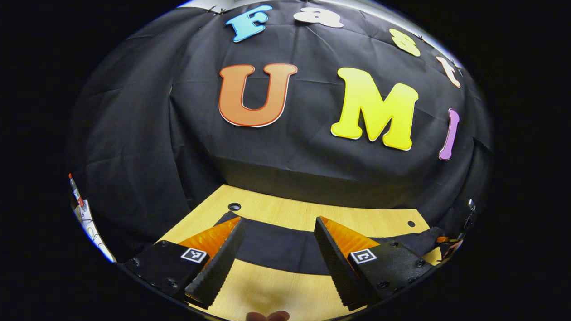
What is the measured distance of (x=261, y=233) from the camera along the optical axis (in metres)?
0.414

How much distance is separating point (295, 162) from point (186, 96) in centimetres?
57.7

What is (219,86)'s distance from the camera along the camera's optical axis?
1.593 feet

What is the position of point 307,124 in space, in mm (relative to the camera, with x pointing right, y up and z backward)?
(78, 144, -485)

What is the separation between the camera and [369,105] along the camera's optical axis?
41.8cm

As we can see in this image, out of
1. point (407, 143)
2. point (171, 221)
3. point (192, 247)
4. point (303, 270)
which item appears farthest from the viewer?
point (171, 221)

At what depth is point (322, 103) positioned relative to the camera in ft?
1.493

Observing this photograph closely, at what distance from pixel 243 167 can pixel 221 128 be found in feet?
0.651

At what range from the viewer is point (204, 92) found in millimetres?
484

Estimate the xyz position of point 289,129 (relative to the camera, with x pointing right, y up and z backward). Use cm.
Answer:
(1.5, 12.5, -50.2)

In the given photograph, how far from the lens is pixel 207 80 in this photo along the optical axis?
469mm

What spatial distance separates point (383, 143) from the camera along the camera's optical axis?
17.50 inches

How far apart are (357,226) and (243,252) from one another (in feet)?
1.474

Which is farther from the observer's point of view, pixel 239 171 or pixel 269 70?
pixel 239 171

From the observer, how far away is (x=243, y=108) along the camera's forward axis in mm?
498

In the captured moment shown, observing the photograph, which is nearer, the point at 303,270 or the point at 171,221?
the point at 303,270

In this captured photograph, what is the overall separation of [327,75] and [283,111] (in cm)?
22.8

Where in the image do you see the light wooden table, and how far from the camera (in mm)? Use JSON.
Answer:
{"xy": [285, 215], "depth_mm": 542}
